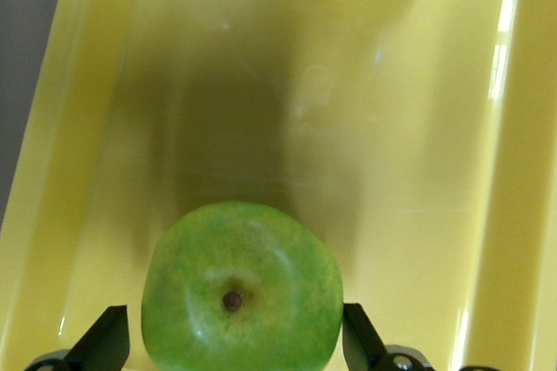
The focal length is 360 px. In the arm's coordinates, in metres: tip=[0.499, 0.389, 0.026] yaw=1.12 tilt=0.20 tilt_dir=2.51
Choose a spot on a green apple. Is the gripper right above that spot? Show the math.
Green apple: at (243, 303)
Where the gripper would land: (235, 311)
Offset right in the picture ~ 0.004 m
Offset up in the picture ~ 0.013 m
Picture right, in the arm's axes = (cos(yaw), sin(yaw)) = (cos(1.12), sin(1.12)) = (0.436, 0.900)
Picture up, in the arm's axes = (-sin(yaw), cos(yaw)) = (-0.900, 0.436)
Move = offset right * picture right + offset up * picture up = 0.004 * (0.436, 0.900) + 0.013 * (-0.900, 0.436) = (-0.010, 0.009) m
Goal = tip + move = (0.499, 0.389) + (-0.010, 0.009) = (0.489, 0.398) m
Length of the move = sqrt((-0.010)**2 + 0.009**2) = 0.013 m
Lined up (within 0.02 m)? 0.013 < 0.02, so yes
